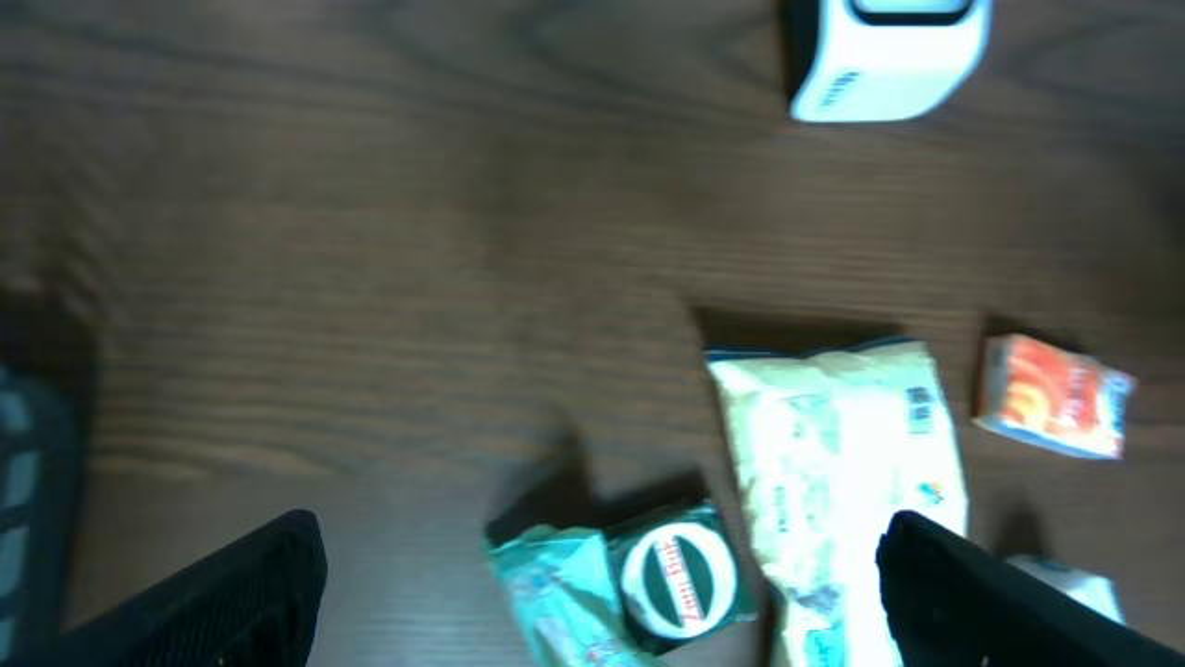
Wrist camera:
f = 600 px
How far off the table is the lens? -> 0.325 metres.
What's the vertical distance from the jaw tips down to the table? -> 0.227 metres.
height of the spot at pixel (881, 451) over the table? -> 0.048 metres.
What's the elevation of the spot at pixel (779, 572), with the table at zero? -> 0.051 metres.
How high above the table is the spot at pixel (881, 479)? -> 0.045 metres.
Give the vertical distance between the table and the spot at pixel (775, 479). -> 0.054 metres.
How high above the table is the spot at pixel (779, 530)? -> 0.053 metres.
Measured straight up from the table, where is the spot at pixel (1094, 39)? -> 0.000 metres.
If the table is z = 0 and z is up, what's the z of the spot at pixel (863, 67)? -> 0.049 metres.
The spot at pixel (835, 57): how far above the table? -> 0.053 metres.
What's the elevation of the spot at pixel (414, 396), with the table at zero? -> 0.000 metres.
